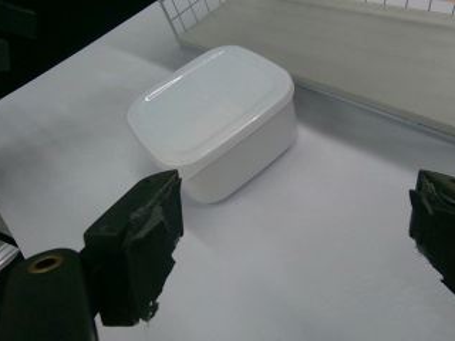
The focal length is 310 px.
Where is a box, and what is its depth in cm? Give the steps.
Pixel: (213, 118)
Opposite edges: (160, 165), (282, 68)
Apparent span = √((282 − 160)² + (165 − 68)²) = 156 px
True span ≈ 12.2 cm
Depth = focal length × true span / apparent span = 310 × 12.2 / 156 = 24.2 cm
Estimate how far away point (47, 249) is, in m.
0.28
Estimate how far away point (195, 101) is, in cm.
25.1
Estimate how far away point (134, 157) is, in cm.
32.4
